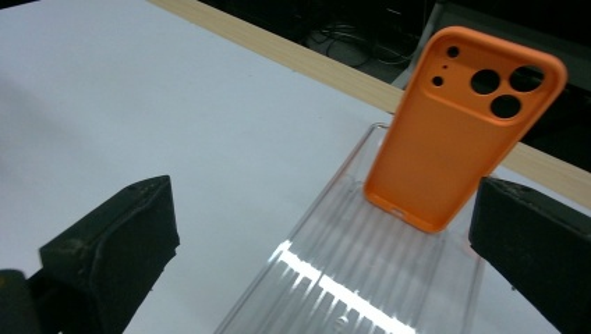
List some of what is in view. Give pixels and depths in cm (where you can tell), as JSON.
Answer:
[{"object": "orange phone case", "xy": [463, 132], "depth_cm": 20.3}, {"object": "clear ridged rack", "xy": [363, 279]}]

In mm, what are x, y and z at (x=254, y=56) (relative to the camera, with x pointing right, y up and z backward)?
(-57, 156, -428)

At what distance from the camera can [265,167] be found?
0.972ft

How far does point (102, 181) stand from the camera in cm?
26.7

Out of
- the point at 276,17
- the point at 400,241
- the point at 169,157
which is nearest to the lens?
the point at 400,241

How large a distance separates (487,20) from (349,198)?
1487 millimetres

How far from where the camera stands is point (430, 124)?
0.696 ft

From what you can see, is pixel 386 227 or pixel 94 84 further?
pixel 94 84

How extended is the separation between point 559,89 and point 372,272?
0.544 ft

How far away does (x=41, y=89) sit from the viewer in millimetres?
338

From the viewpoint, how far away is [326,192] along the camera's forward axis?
0.894ft

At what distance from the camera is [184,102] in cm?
34.8

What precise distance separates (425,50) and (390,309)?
0.179 m

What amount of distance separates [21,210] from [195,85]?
0.211m

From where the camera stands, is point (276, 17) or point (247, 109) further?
point (276, 17)

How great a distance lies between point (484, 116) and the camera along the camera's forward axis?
0.634 ft

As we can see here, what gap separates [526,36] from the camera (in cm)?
128.5

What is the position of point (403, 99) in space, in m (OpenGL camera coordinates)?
(0.075, 0.046, -0.209)
